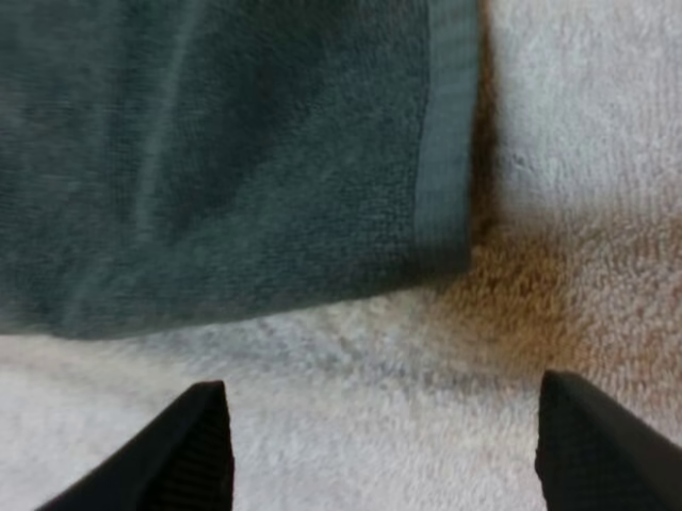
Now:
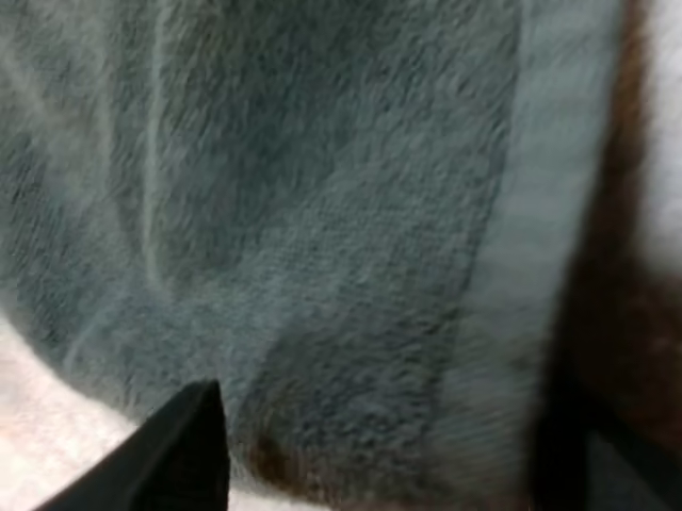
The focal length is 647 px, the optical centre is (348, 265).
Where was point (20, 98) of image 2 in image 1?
[0, 121]
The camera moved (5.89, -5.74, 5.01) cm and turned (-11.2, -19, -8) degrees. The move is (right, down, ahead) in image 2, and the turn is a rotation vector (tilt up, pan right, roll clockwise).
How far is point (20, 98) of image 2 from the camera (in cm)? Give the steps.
Match in image 1: (0, 121)
Lens distortion: small
Corrected for the turn = (0, 121) rotated by (11.2, 19, 8) degrees = (259, -28)
Parallax in x = 259 - 20 = 239 px
Pixels from centre = 259 - 348 = -89 px
Depth = (focal length * move right - pixels from centre * move ahead) / parallax = (647 * 5.89 - (-89) * 5.01) / 239 = (3810.83 - (-445.89)) / 239 = 4256.72 / 239 = 17.8 cm
